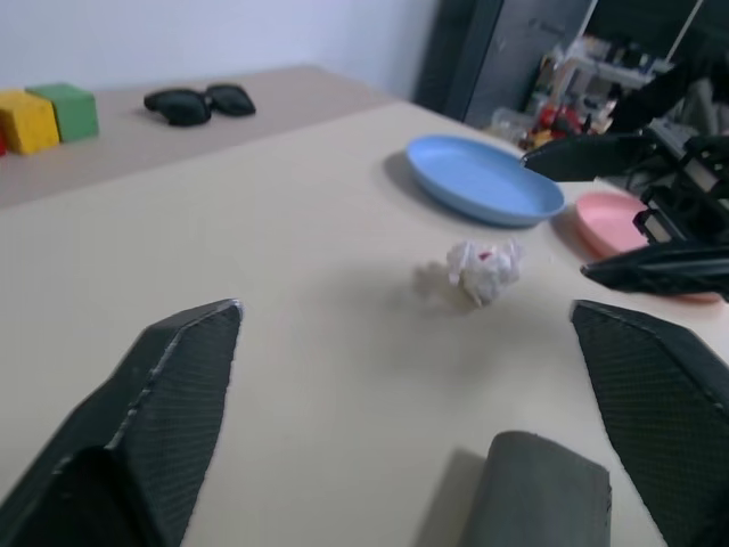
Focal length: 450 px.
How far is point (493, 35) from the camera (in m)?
1.025
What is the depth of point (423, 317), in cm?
32.4
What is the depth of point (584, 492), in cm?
19.9
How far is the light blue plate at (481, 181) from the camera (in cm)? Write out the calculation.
True size ≈ 18.6 cm
Edges: (406, 153), (561, 211)
Size in the image = √((561 - 406)² + (211 - 153)²) = 165 px
Distance from the camera = focal length × true size / size in the image = 450 × 18.6 / 165 = 50.7 cm
